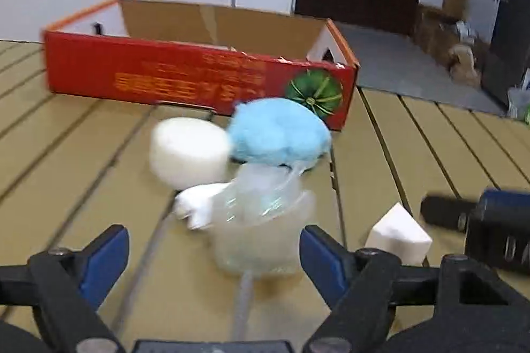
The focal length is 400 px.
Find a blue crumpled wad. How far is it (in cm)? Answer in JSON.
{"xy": [280, 134], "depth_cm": 31.5}
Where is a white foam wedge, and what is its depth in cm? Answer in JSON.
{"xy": [398, 236], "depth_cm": 22.6}
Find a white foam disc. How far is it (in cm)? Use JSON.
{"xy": [189, 150], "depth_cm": 28.1}
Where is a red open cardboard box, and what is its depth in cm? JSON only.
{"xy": [199, 67], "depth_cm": 37.9}
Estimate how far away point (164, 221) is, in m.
0.254
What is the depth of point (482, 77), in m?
2.330
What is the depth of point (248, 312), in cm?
19.5
